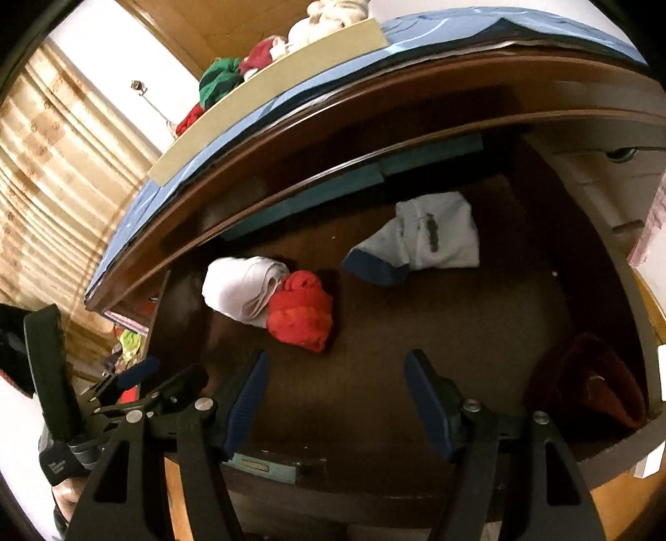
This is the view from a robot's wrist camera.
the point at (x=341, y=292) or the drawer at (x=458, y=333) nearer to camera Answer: The drawer at (x=458, y=333).
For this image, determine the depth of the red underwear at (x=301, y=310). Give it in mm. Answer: 208 mm.
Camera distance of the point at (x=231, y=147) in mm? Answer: 143 mm.
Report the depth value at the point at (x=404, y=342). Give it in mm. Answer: 201 mm.
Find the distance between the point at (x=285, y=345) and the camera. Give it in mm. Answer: 251 mm.
